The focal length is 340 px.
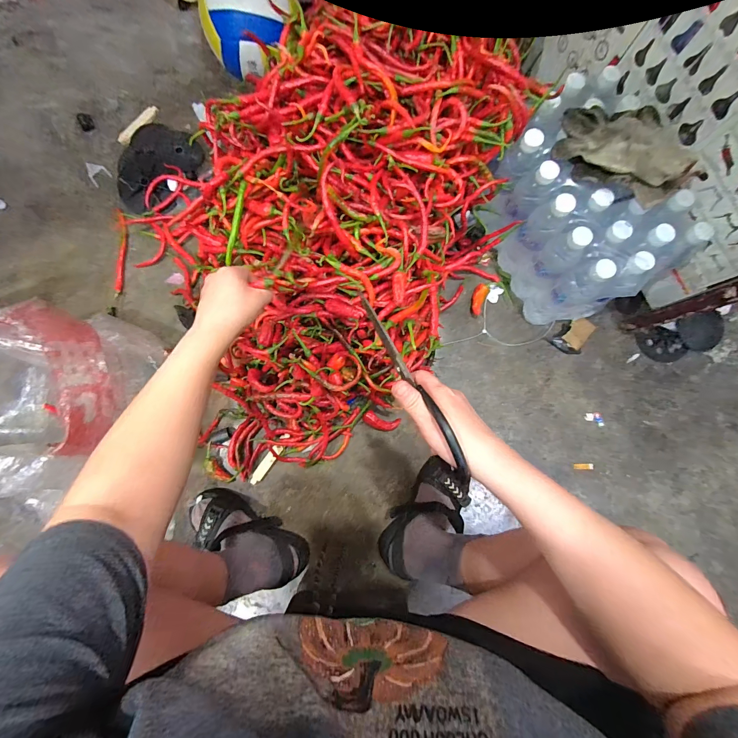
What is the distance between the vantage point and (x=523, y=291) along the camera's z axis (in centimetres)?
71.5

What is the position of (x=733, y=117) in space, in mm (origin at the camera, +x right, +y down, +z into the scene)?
(503, -348, 465)

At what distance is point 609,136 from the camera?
498 mm

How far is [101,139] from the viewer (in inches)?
30.70

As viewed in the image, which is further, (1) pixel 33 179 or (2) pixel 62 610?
(1) pixel 33 179

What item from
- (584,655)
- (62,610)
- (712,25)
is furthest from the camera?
(712,25)

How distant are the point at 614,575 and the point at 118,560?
13.64 inches

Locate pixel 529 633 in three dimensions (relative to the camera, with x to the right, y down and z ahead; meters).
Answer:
(0.156, 0.257, 0.327)

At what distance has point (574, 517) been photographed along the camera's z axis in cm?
26.5

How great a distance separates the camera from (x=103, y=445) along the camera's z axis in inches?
11.14

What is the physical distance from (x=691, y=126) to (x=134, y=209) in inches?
40.89

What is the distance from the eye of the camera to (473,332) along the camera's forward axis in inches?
28.65

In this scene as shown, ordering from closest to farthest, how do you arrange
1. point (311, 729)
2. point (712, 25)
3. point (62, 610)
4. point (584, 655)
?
1. point (311, 729)
2. point (62, 610)
3. point (584, 655)
4. point (712, 25)

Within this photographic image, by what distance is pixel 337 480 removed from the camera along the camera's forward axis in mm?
682

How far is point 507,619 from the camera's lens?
0.350 metres

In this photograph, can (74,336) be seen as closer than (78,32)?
Yes

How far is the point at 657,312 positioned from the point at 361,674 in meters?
0.746

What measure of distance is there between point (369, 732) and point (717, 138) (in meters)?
0.792

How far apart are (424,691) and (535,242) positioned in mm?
644

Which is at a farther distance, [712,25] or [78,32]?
[78,32]

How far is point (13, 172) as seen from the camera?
2.472 ft

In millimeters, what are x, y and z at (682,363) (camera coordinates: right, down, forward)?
(666, -11, 715)

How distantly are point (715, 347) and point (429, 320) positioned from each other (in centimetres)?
64.0
